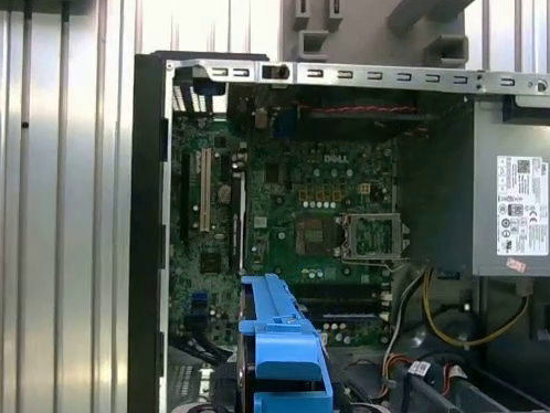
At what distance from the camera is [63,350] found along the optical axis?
0.45 m

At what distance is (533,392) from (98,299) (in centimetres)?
43.0

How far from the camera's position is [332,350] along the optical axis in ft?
1.55

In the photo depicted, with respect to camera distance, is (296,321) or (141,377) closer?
(296,321)

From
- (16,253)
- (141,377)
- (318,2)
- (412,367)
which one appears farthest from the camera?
(318,2)

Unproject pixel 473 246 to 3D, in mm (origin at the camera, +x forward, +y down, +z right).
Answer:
(346, 31, 153)

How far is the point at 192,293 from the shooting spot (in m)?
0.45

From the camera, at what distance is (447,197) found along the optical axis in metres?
0.39

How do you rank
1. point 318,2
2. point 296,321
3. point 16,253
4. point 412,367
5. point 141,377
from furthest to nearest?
point 318,2 > point 16,253 > point 412,367 > point 141,377 > point 296,321

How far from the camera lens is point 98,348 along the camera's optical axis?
45.8cm

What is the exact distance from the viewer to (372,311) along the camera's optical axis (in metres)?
0.47

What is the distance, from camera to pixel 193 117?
460 millimetres

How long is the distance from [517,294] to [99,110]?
0.46 m

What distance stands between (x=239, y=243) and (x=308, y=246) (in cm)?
10.3

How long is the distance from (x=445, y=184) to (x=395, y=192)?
0.332 ft

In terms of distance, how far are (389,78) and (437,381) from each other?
11.51 inches

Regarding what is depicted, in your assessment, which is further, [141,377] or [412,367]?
[412,367]

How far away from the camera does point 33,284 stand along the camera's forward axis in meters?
0.45

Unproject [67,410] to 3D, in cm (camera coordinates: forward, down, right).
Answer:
(45.0, 22.0, -22.3)

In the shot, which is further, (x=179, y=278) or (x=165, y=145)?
(x=179, y=278)

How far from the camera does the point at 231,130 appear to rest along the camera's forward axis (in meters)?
0.47

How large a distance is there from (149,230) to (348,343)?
0.890 ft

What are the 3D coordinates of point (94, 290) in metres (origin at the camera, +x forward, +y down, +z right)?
(0.462, 0.092, -0.196)
